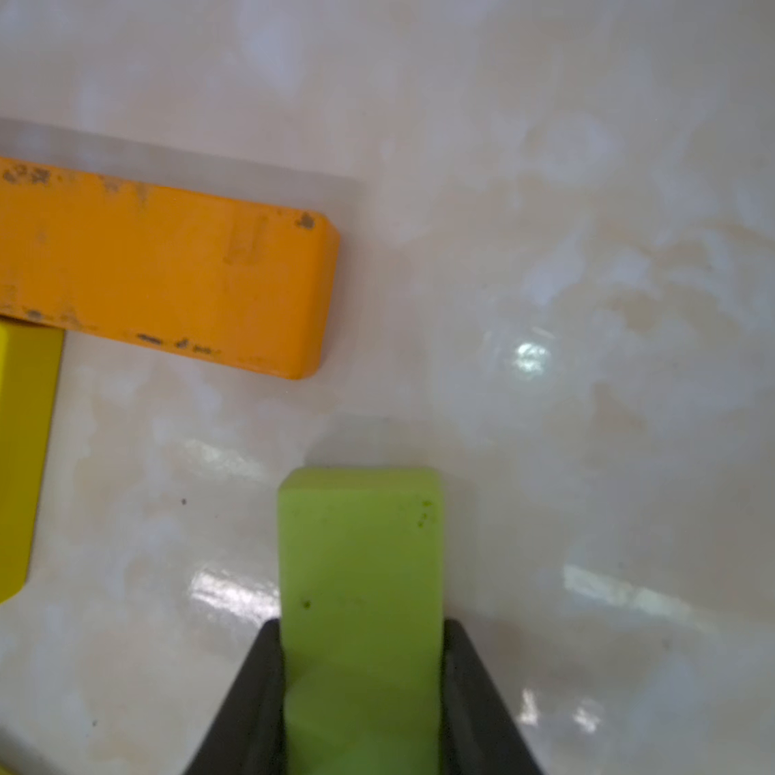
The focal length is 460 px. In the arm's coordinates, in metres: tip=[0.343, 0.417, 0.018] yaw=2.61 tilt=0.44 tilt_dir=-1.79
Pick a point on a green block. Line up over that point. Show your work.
Green block: at (362, 552)
Where the gripper would land: (378, 658)
Error right in the image ≈ -0.001 m
Error up in the image ≈ 0.026 m
Image right, in the arm's axes = (cos(yaw), sin(yaw)) = (cos(2.61), sin(2.61)) = (-0.862, 0.507)
Image up, in the arm's axes = (-sin(yaw), cos(yaw)) = (-0.507, -0.862)
Move = error right · image right + error up · image up = -0.001 · (-0.862, 0.507) + 0.026 · (-0.507, -0.862) = (-0.012, -0.023) m
Goal = tip + move = (0.343, 0.417) + (-0.012, -0.023) = (0.331, 0.394) m
Distance to move = √((-0.012)² + (-0.023)²) = 0.026 m
Lined up before moving (within 0.02 m)? 0.026 ≥ 0.02, so no
